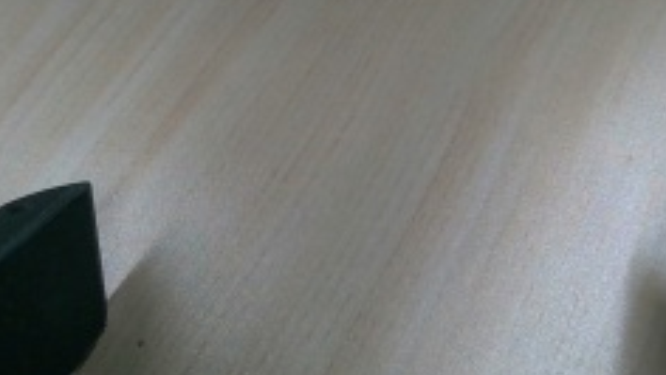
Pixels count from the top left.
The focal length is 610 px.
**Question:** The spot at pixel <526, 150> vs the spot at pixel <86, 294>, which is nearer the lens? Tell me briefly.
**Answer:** The spot at pixel <86, 294> is closest.

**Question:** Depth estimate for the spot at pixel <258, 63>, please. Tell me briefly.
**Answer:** About 4.6 inches from the camera.

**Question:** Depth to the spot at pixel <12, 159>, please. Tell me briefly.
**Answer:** 4.3 inches from the camera.

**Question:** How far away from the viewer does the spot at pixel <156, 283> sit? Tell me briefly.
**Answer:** Estimated at 3.9 inches.

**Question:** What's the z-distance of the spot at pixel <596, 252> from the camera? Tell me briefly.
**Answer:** Roughly 4.0 inches from the viewpoint.

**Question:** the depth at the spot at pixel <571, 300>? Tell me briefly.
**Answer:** Somewhere near 3.8 inches.

